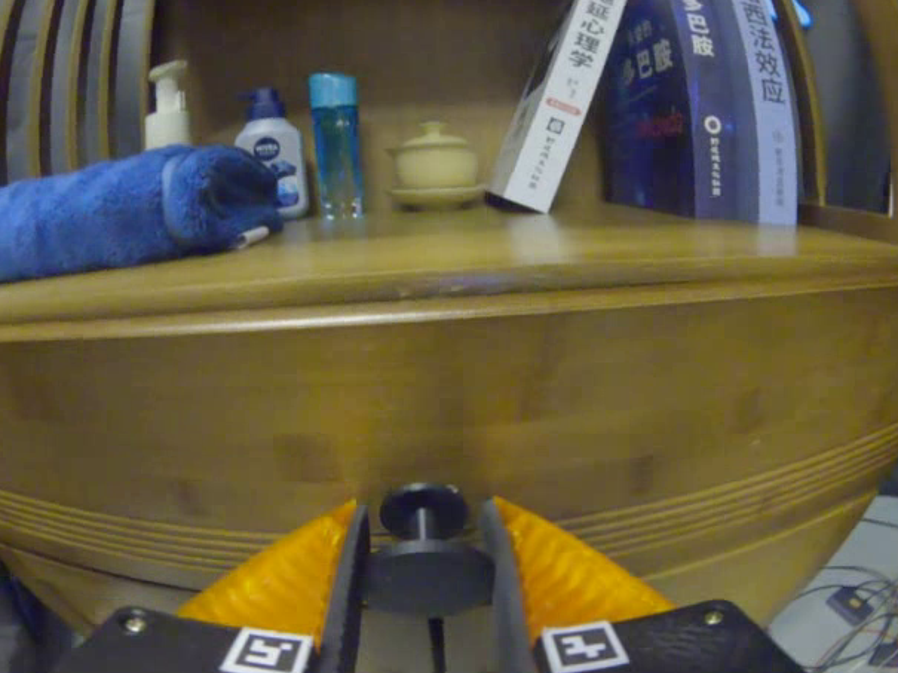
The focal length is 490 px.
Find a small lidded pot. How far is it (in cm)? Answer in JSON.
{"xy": [434, 162], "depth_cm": 34.9}
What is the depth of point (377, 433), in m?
0.145
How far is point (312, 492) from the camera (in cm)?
15.0
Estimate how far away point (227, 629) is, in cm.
6.8
